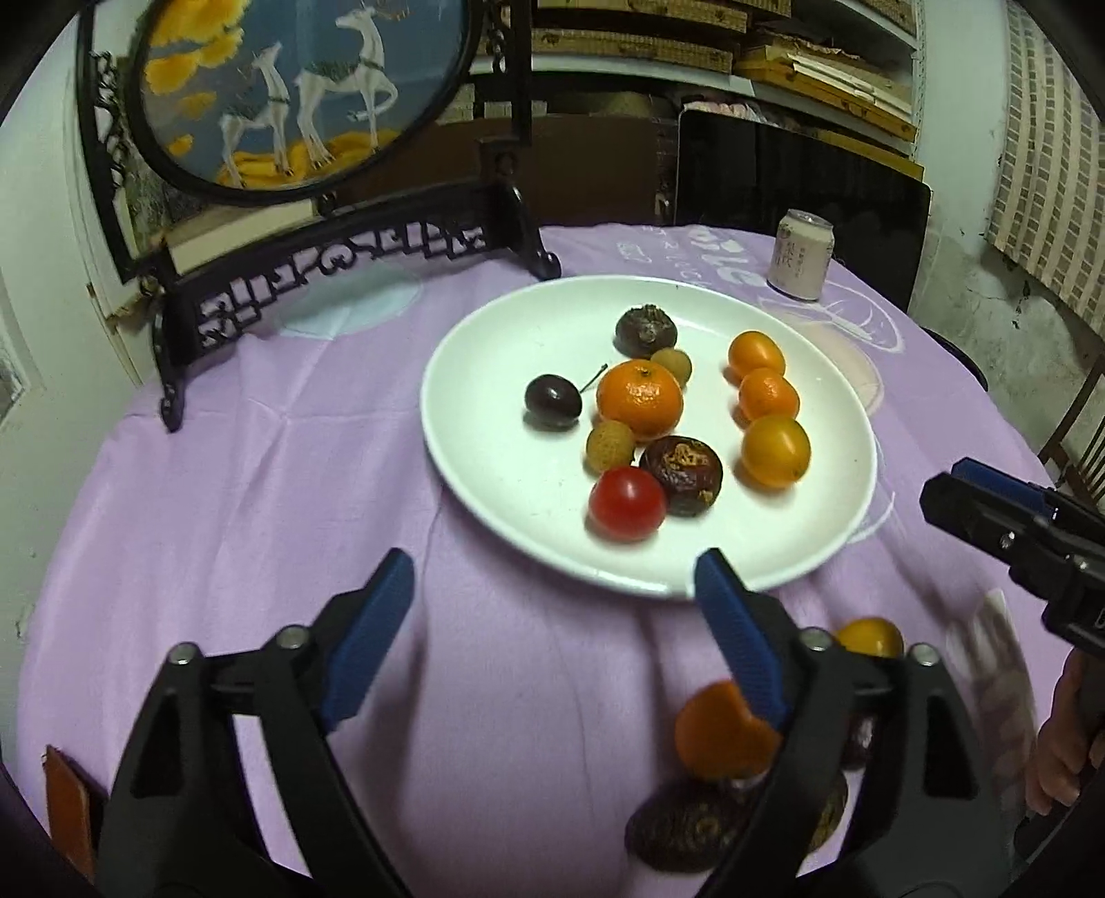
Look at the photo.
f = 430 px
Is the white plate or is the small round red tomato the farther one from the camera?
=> the white plate
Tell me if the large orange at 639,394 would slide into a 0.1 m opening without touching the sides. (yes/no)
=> yes
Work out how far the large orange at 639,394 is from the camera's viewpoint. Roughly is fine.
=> 0.20 m
